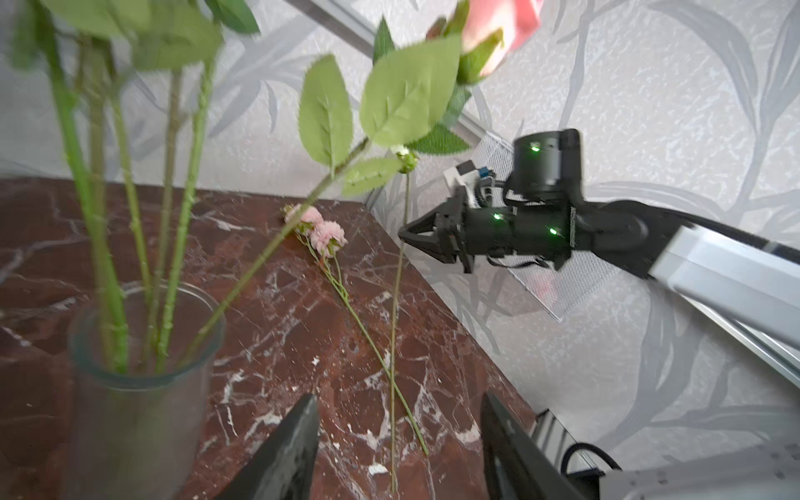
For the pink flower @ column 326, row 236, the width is 0.070m.
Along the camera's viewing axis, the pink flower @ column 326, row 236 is 0.591m out.
